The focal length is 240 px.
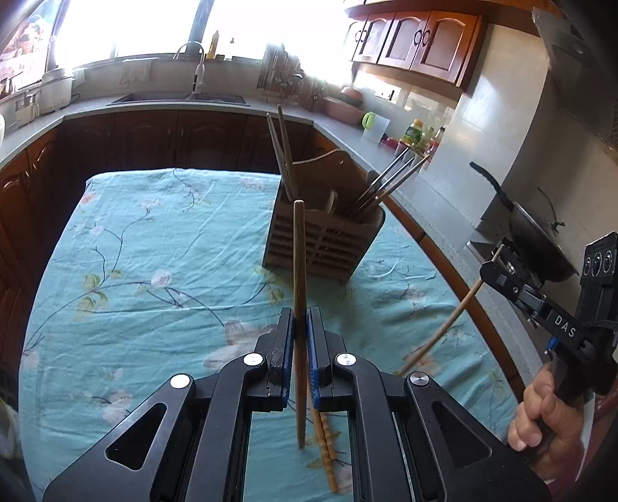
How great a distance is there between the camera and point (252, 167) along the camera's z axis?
1.264 m

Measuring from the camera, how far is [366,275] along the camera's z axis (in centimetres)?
41.0

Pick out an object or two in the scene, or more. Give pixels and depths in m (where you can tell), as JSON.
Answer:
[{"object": "slatted wooden utensil holder", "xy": [323, 238], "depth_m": 0.325}, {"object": "dark brown chopstick", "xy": [300, 250], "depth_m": 0.129}, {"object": "grey L-shaped counter", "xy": [416, 185], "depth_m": 0.775}, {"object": "teal floral tablecloth", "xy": [154, 238], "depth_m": 0.333}, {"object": "black pan", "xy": [537, 234]}, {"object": "paler chopstick", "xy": [444, 329]}]

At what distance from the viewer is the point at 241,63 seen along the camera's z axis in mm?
1195

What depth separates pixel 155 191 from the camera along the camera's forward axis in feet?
1.384

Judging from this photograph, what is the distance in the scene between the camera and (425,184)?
33.90 inches

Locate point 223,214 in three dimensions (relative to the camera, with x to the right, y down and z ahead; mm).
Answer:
(-139, -73, 425)

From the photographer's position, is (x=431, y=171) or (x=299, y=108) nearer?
(x=431, y=171)

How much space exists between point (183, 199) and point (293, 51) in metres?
1.441

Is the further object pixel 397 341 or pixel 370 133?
pixel 370 133

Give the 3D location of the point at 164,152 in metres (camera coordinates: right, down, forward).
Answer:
(-0.694, -0.528, 1.023)

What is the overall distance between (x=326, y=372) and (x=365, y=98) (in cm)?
197.7

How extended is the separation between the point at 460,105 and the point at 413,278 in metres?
0.800

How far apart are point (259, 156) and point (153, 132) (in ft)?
1.978

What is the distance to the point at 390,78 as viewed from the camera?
4.110 feet

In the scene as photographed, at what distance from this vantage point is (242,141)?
1.137 meters

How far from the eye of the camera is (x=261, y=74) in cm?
117.3

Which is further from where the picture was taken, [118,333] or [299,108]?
[299,108]
